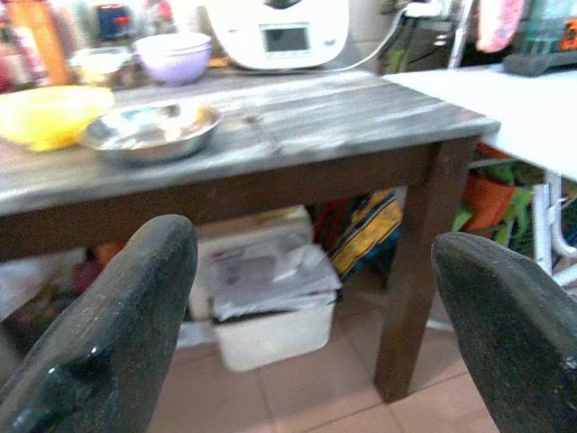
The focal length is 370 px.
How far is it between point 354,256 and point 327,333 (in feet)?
0.732

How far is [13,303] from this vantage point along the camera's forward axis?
90.4cm

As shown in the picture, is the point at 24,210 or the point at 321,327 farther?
the point at 321,327

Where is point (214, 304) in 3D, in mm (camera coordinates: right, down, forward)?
(-181, 206, 847)

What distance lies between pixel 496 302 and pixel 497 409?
22 mm

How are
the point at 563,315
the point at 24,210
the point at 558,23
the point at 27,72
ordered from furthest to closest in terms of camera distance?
the point at 558,23 > the point at 27,72 > the point at 24,210 > the point at 563,315

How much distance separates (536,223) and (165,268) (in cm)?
83.7

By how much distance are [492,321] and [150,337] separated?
0.224 ft

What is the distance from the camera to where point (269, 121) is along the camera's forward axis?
0.518 metres

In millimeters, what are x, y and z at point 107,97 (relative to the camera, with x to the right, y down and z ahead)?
(-235, -149, 463)

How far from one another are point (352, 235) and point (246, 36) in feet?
1.832

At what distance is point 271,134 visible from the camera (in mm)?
470

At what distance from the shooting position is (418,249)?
0.633 m

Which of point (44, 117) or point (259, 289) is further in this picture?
point (259, 289)

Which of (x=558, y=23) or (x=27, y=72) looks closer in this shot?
(x=27, y=72)

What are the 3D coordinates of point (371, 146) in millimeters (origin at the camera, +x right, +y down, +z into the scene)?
(100, -87, 467)

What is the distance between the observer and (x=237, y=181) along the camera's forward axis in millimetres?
461

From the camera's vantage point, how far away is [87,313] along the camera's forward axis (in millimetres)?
61

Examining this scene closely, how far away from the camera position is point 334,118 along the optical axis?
0.523 m

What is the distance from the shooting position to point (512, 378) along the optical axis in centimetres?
6.9

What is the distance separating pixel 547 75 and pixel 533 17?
18.8cm

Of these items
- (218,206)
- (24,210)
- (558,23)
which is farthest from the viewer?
(558,23)

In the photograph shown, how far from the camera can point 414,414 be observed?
34.58 inches
